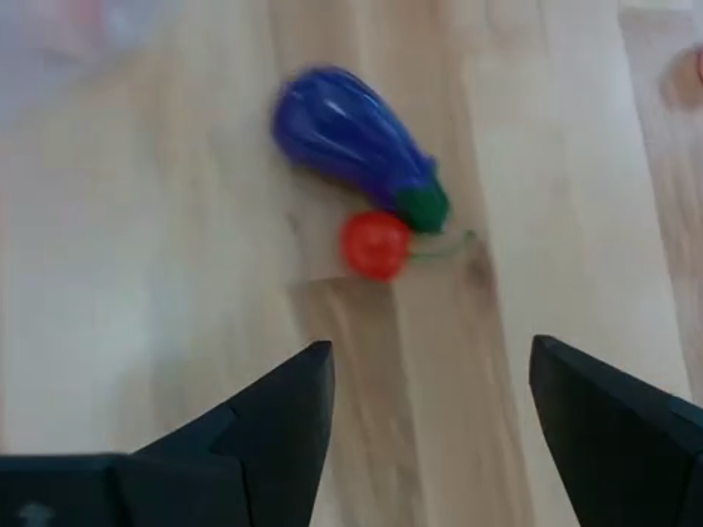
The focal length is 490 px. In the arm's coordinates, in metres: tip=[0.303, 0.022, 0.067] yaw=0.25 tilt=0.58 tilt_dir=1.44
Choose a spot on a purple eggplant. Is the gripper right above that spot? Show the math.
Purple eggplant: pixel (352, 137)
Going straight down, the gripper lands at: (364, 363)
Gap right in the picture: about -0.011 m
Gap up in the picture: about 0.075 m
Picture right, in the arm's axes = (cos(yaw), sin(yaw)) = (cos(0.25), sin(0.25)) = (0.969, 0.247)
Picture up, in the arm's axes = (-sin(yaw), cos(yaw)) = (-0.247, 0.969)
Move = gap right * picture right + gap up * picture up = -0.011 * (0.969, 0.247) + 0.075 * (-0.247, 0.969) = (-0.029, 0.070) m
Goal = tip + move = (0.303, 0.022) + (-0.029, 0.070) = (0.274, 0.092) m
Distance to move = sqrt((-0.029)^2 + 0.070^2) = 0.076 m
Lined up (within 0.02 m)? 0.076 >= 0.02, so no
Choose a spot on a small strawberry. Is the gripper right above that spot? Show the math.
Small strawberry: pixel (377, 243)
Going straight down, the gripper lands at: (364, 363)
Gap right in the picture: about 0.000 m
Gap up in the picture: about 0.041 m
Picture right, in the arm's axes = (cos(yaw), sin(yaw)) = (cos(0.25), sin(0.25)) = (0.969, 0.247)
Picture up, in the arm's axes = (-sin(yaw), cos(yaw)) = (-0.247, 0.969)
Move = gap right * picture right + gap up * picture up = 0.000 * (0.969, 0.247) + 0.041 * (-0.247, 0.969) = (-0.010, 0.040) m
Goal = tip + move = (0.303, 0.022) + (-0.010, 0.040) = (0.293, 0.062) m
Distance to move = sqrt((-0.010)^2 + 0.040^2) = 0.041 m
Lined up (within 0.02 m)? 0.041 >= 0.02, so no
